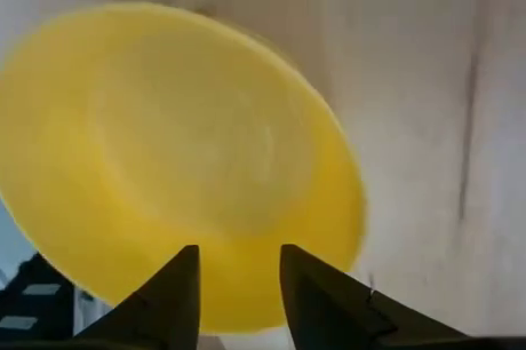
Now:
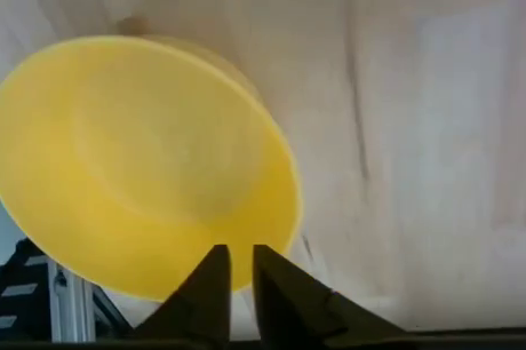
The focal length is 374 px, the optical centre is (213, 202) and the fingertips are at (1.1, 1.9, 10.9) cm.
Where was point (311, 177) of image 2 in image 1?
[391, 213]
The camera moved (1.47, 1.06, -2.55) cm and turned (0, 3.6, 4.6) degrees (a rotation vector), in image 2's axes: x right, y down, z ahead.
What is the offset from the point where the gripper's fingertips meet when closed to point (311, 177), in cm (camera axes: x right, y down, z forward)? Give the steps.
Match in image 1: (391, 213)
Lens distortion: small
Without the rotation = (391, 213) rotated by (0, -3.6, -4.6) degrees = (363, 200)
Parallax in x = 363 − 311 = 52 px
Pixels from centre = 363 − 213 = 150 px
Depth = (focal length × move right − pixels from centre × move ahead) / parallax = (374 × 1.47 − 150 × (-2.55)) / 52 = (549.78 − (-382.5)) / 52 = 932.28 / 52 = 17.9 cm
Right of the camera = (x − centre x) × depth / focal length = (311 − 213) × 17.9 / 374 = 4.7 cm
Down from the camera = (y − centre y) × depth / focal length = (177 − 202) × 17.9 / 374 = -1.2 cm
Offset = (right, down, depth) − fingertips = (4.7, -1.2, 17.9) − (1.1, 1.9, 10.9) = (3.6, -3.1, 7.0) cm
Between the fingers? no
